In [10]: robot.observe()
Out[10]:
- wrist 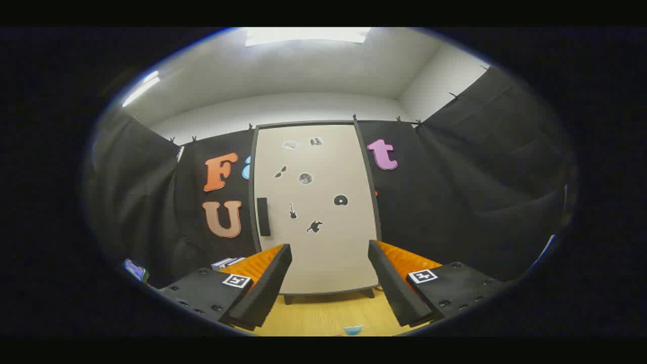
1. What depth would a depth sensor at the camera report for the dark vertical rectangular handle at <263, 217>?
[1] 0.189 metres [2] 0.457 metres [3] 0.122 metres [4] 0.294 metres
2
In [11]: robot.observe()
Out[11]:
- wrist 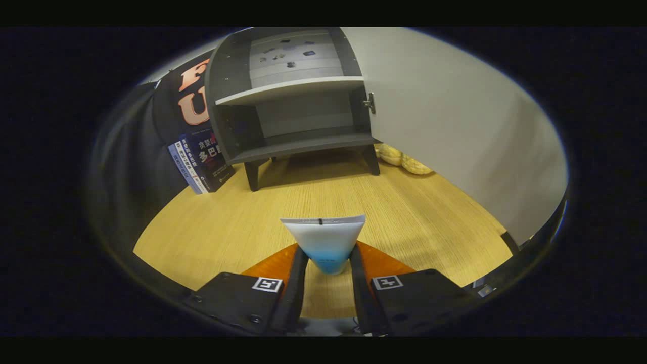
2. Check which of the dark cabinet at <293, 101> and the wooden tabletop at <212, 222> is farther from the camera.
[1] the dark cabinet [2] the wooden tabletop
1
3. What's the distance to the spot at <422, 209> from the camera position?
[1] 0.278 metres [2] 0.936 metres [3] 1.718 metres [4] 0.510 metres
1
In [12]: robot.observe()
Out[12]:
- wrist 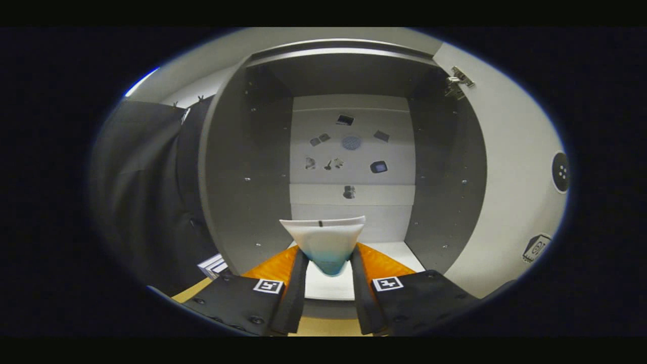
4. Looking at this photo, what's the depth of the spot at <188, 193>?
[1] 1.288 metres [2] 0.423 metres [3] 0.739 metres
3
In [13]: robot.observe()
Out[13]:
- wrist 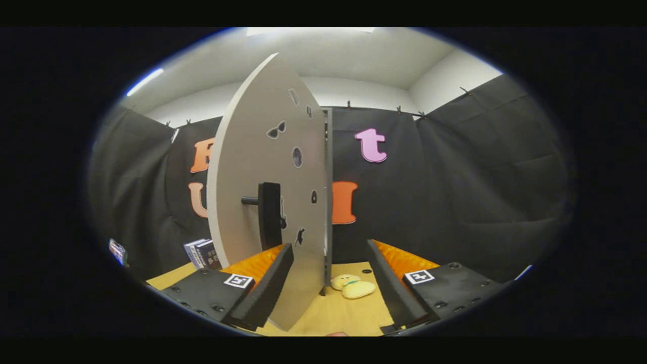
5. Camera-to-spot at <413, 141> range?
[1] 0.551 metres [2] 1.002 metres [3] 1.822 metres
2
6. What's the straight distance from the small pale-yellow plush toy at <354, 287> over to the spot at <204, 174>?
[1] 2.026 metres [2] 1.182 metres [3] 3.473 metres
2
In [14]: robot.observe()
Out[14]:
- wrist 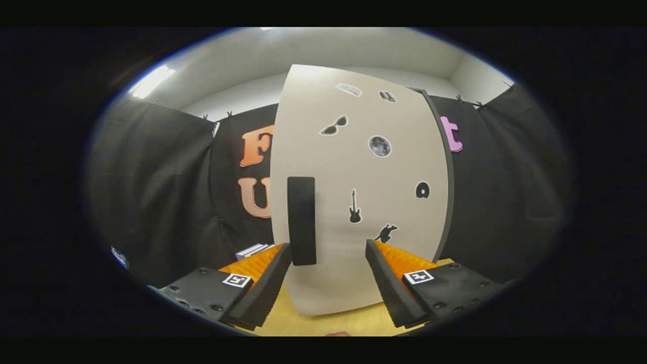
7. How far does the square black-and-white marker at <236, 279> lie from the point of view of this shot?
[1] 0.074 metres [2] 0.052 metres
1
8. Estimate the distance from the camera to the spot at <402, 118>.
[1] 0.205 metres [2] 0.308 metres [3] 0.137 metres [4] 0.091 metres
2
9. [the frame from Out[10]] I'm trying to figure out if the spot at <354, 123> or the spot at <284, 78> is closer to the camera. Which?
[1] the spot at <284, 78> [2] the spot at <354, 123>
2
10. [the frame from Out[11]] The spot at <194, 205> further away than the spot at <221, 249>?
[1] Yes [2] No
1
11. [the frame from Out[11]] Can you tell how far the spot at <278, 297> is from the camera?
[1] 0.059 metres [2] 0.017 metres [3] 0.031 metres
1
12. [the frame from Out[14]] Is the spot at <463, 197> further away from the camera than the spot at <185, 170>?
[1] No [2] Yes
1
